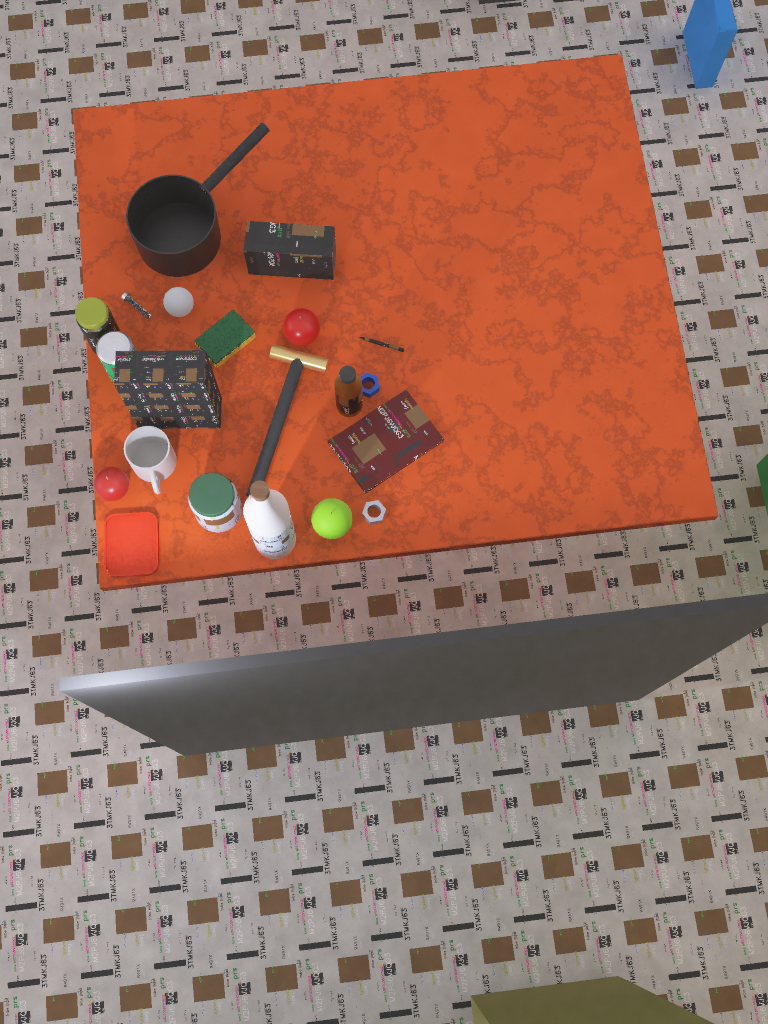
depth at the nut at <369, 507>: 2.15m
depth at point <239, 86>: 3.50m
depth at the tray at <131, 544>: 2.14m
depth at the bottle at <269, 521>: 1.94m
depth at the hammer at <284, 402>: 2.20m
